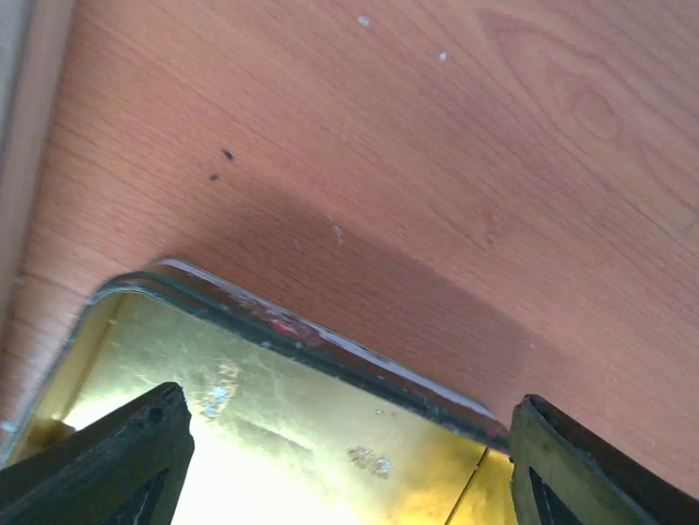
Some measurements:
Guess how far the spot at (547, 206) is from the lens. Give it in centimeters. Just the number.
19.3
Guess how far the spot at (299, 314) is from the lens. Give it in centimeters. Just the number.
17.6
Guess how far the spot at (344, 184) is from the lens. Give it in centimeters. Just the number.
17.4
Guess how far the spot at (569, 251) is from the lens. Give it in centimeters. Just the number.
19.8
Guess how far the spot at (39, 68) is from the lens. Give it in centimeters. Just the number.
13.3
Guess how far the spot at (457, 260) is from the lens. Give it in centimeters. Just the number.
18.8
